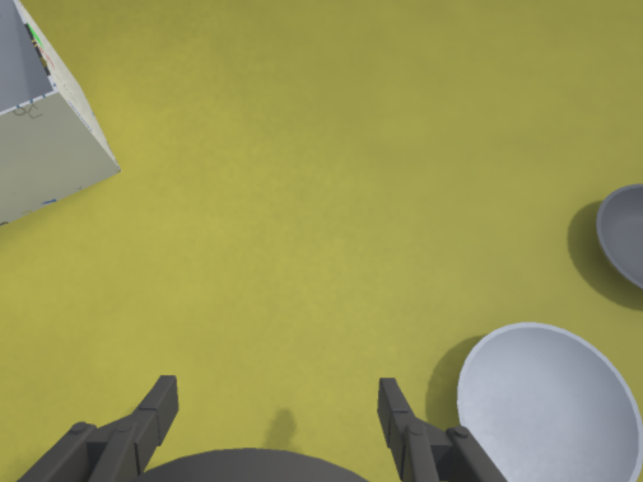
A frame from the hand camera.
**Question:** How much distance separates the camera from the bowl at (x=553, y=419)?
A. 46.1 centimeters
B. 23.9 centimeters
**Answer:** B

**Question:** Depth of the spot at (x=306, y=5) from the viewer?
A. 39.9 centimeters
B. 21.5 centimeters
**Answer:** A

**Question:** what depth is the spot at (x=453, y=370) at
A. 13.0 centimeters
B. 95.6 centimeters
C. 49.2 centimeters
D. 25.3 centimeters
**Answer:** D

**Question:** Relative to the camera, is the spot at (x=37, y=403) nearer than the spot at (x=577, y=56)?
A. No
B. Yes
**Answer:** B

**Question:** What is the distance between the camera and the spot at (x=359, y=430)?
A. 23.5 centimeters
B. 11.6 centimeters
**Answer:** A

**Question:** Tell me whether the spot at (x=302, y=383) is closer to the camera than the spot at (x=317, y=169).
A. Yes
B. No
**Answer:** A

